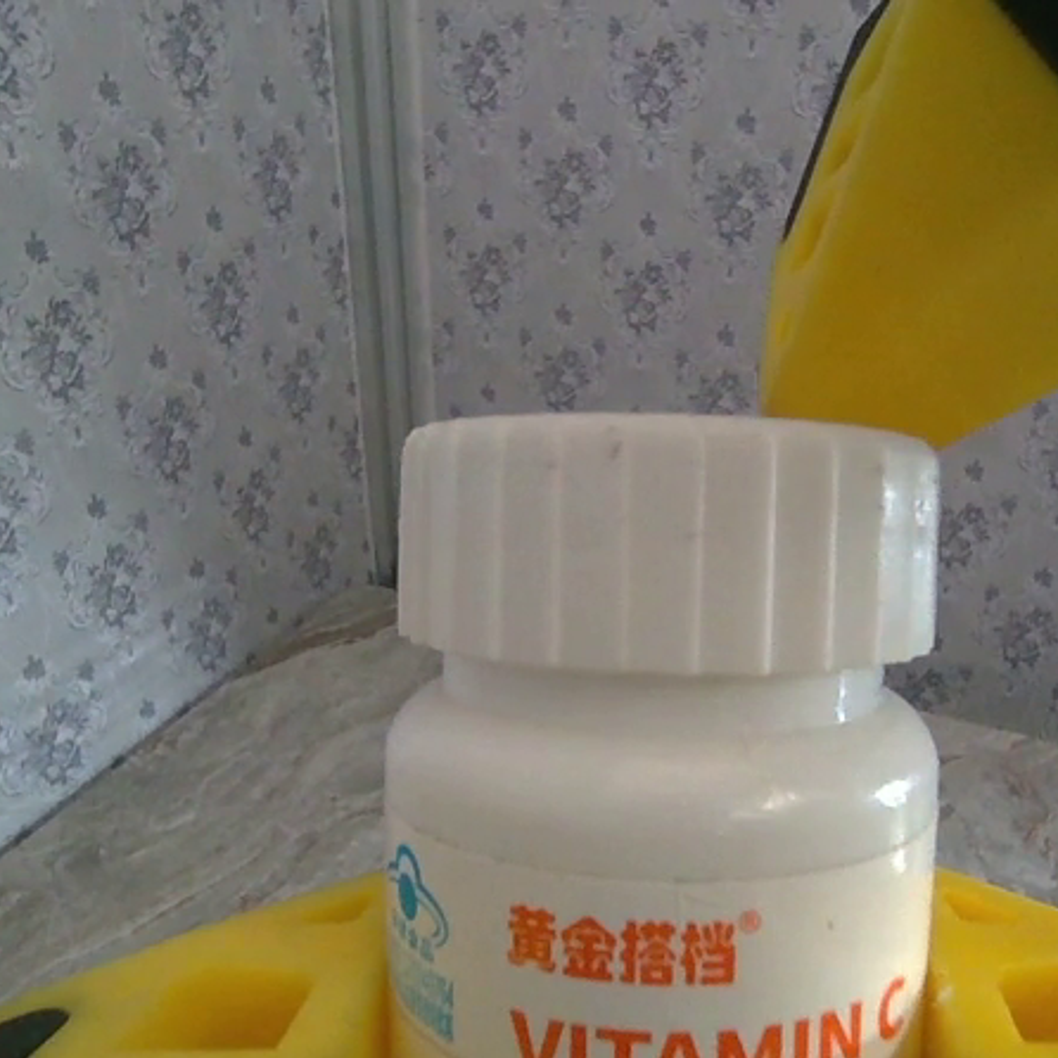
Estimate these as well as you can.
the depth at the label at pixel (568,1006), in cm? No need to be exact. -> 6 cm
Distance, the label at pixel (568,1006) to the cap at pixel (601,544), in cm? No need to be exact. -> 3 cm
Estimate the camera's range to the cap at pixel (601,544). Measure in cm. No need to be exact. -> 6 cm
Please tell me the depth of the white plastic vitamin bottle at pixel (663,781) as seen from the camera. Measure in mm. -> 56 mm
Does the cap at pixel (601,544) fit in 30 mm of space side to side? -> yes
